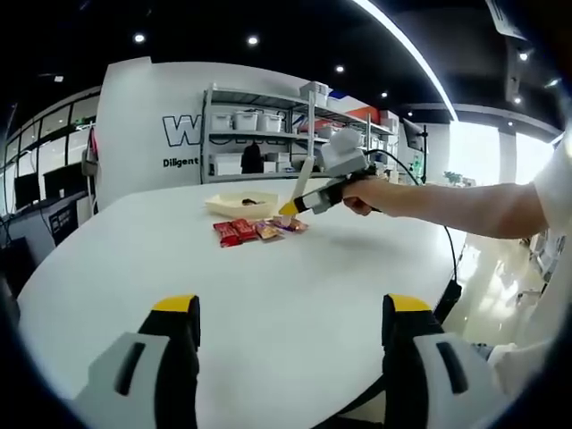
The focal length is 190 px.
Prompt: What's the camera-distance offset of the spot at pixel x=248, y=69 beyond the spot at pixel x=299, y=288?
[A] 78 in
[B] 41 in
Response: [A] 78 in

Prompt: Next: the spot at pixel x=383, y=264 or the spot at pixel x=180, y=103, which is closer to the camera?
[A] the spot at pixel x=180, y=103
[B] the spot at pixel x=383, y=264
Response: [B] the spot at pixel x=383, y=264

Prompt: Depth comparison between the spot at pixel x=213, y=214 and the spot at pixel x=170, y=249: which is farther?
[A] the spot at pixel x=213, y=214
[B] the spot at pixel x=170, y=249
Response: [A] the spot at pixel x=213, y=214

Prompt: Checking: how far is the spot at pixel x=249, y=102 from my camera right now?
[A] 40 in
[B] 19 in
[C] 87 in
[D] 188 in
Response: [C] 87 in

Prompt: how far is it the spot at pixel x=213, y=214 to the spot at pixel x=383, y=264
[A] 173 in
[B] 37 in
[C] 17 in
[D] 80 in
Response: [C] 17 in

